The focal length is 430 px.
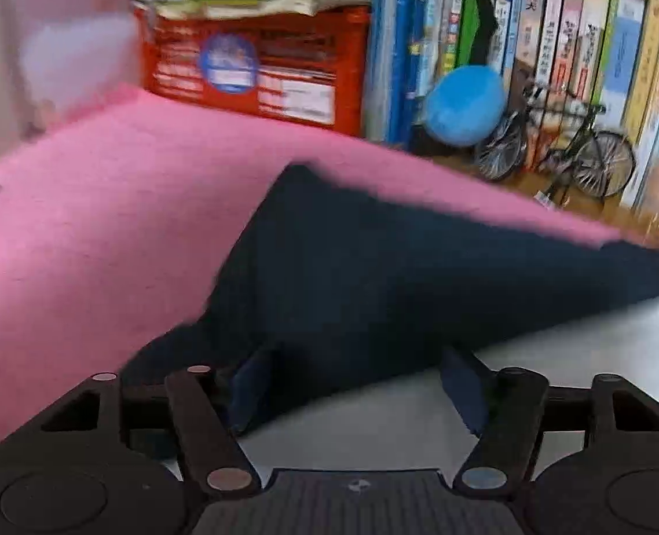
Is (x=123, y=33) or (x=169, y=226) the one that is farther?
(x=123, y=33)

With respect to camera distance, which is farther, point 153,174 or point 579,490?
point 153,174

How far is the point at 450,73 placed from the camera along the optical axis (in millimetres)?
341

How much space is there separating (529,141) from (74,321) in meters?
0.38

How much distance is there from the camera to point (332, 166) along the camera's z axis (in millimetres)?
373

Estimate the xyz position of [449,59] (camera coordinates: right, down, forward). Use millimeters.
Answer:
(105, -186, 348)

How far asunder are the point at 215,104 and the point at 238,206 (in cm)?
24.9

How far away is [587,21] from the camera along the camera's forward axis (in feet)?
0.92

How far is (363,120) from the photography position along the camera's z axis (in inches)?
16.36

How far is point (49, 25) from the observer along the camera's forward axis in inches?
15.82

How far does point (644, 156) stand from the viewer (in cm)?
31.3

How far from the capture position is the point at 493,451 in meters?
0.06

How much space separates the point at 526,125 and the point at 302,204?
0.27m

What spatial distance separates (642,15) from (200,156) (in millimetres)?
428

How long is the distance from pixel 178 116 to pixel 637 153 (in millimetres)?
495

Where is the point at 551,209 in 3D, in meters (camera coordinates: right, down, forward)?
(0.191, -0.050, 0.341)

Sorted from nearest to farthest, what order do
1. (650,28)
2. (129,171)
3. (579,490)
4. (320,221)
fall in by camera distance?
(579,490), (320,221), (650,28), (129,171)

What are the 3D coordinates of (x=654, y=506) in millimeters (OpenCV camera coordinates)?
(44, 34, 41)

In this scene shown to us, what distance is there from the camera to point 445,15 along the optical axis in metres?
0.33

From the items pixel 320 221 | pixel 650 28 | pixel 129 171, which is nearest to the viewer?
pixel 320 221

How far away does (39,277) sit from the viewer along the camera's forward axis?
0.26 meters

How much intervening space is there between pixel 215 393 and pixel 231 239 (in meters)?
0.21

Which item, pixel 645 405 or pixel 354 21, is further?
pixel 354 21
